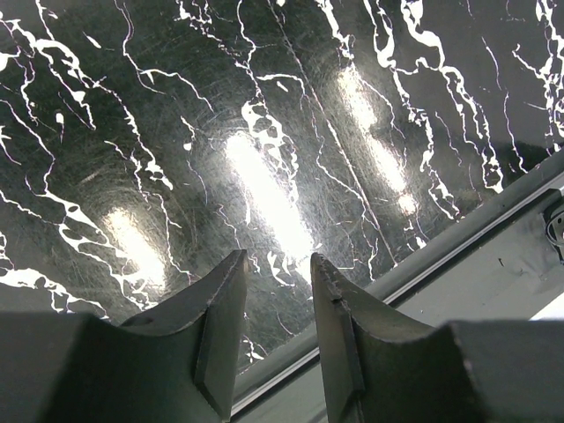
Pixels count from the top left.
Question: Q: distance between the surface at (200, 147) and the surface at (297, 233), in centimeters? Leave out the unit.
Answer: 11.1

Question: Can you tell how much farther the camera is from the surface at (464, 23) than from the surface at (22, 383), in centimeters? Leave out the unit.
Answer: 28.5

Question: depth of the surface at (297, 233)
Give it in centimeters. Leave out the unit.
Answer: 30.6

Question: the depth at the surface at (349, 321), in centimeters? Leave out the unit.
Answer: 7.4

